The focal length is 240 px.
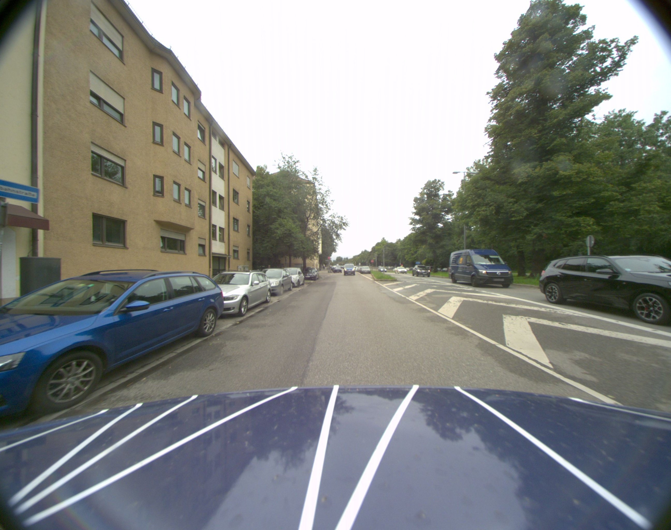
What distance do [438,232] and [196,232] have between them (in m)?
33.5

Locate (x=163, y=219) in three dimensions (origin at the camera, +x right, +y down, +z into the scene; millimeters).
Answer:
(-9245, -2576, 12566)

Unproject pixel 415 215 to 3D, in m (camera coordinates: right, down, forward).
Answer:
(14.19, -9.33, 42.26)

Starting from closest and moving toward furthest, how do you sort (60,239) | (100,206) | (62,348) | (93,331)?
(62,348) → (93,331) → (60,239) → (100,206)

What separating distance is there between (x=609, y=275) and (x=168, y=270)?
18.5 meters

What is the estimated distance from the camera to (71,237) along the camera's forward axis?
331 inches

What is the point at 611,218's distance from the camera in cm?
1477

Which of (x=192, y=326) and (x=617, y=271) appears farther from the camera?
(x=617, y=271)

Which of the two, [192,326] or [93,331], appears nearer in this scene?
[93,331]

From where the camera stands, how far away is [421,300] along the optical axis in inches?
423

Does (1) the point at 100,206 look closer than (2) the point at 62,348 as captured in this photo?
No

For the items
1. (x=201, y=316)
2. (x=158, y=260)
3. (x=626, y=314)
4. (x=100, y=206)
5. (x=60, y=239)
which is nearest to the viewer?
(x=201, y=316)

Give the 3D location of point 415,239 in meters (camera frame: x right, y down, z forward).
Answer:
(14.39, -5.09, 43.01)

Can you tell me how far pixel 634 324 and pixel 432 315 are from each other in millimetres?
4468

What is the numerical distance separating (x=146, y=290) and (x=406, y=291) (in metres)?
12.6

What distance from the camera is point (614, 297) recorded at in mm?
6157

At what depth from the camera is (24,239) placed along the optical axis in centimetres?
708

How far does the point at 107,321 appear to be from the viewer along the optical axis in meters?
3.22

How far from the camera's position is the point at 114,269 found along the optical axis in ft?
33.1

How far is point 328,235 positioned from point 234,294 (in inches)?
1112

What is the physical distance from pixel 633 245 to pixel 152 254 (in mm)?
53561

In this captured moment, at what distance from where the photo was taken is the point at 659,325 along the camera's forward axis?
5.73 m

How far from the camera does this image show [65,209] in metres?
8.09
